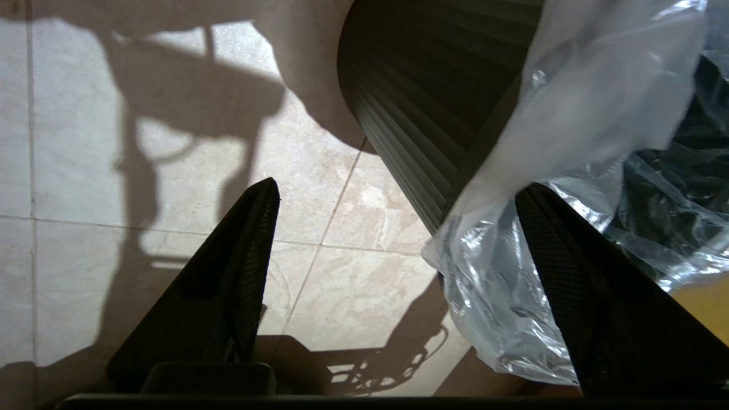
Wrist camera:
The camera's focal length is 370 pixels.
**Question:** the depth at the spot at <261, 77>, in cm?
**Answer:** About 37.3 centimetres.

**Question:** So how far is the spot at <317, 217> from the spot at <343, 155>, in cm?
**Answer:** Close to 9.3 centimetres.

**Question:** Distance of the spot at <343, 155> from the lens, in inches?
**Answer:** About 18.0 inches.

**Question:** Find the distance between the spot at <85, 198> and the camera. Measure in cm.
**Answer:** The spot at <85, 198> sits about 37.4 centimetres away.

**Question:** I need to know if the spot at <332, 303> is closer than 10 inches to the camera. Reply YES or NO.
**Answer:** NO

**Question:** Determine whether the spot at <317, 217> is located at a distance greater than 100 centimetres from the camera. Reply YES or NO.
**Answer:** NO

